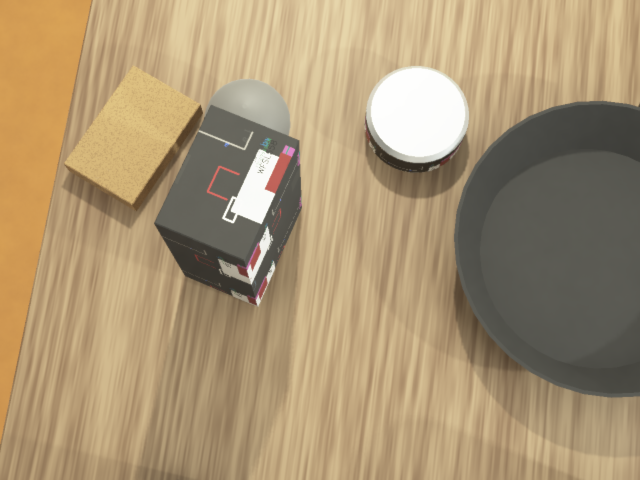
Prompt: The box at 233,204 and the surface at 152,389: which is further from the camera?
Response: The surface at 152,389

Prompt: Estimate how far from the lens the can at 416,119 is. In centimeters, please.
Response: 82.3 centimeters

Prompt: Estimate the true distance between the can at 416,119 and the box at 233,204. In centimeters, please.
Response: 22.2 centimeters

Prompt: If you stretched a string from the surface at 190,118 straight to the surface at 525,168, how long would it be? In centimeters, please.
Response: 28.4 centimeters

